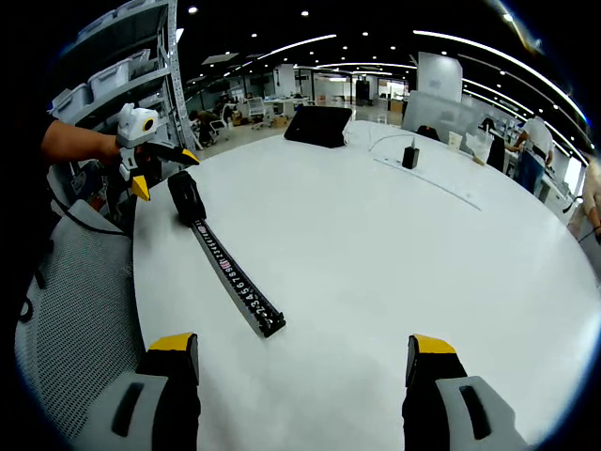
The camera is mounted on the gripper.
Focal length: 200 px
**Question:** Depth-wise, which is further back, the spot at pixel (407, 192) or the spot at pixel (415, 255)?
**Answer:** The spot at pixel (407, 192).

**Question:** How long would a straight line from the spot at pixel (361, 163) to the spot at pixel (415, 255) be? Say it as you would aloud.
**Answer:** Twenty-nine centimetres.

**Question:** For the spot at pixel (310, 363) and the spot at pixel (361, 163), which is farther from the camera?
**Answer:** The spot at pixel (361, 163).

**Question:** Which is farther from the spot the photo was taken from, the spot at pixel (464, 157) or the spot at pixel (402, 178)?
**Answer:** The spot at pixel (464, 157).

